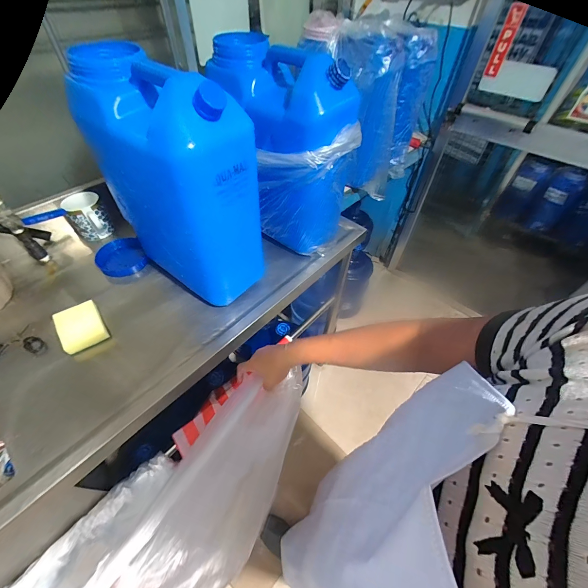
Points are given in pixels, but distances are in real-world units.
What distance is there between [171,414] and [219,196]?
72.4 cm

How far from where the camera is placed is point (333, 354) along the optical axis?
0.472 metres

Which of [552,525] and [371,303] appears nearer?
[552,525]

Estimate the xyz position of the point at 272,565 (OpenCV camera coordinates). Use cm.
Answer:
(-7.8, 100.7, 105.8)

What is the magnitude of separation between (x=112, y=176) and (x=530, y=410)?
26.17 inches

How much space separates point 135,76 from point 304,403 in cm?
132.9

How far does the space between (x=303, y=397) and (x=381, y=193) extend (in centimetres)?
99.7

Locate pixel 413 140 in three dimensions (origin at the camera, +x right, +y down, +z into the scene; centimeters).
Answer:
(55.0, -70.4, 130.8)

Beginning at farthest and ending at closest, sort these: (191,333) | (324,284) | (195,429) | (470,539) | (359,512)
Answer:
1. (324,284)
2. (195,429)
3. (191,333)
4. (359,512)
5. (470,539)

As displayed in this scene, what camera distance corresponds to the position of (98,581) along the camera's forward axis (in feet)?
1.024

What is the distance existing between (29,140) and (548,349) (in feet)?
3.846

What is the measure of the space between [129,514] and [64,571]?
0.141 meters

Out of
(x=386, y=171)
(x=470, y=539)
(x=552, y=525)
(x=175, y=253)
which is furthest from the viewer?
(x=386, y=171)

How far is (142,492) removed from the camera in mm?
679

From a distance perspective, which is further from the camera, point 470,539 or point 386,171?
point 386,171

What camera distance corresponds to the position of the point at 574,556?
5.48 inches

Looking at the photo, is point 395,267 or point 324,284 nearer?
point 324,284

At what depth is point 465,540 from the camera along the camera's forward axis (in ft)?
0.585

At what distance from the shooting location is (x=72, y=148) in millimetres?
827

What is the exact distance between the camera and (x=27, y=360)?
0.569m

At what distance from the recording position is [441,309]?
2012 millimetres

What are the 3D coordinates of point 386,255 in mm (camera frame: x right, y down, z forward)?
(662, -273, 2037)

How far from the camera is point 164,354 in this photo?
2.050ft
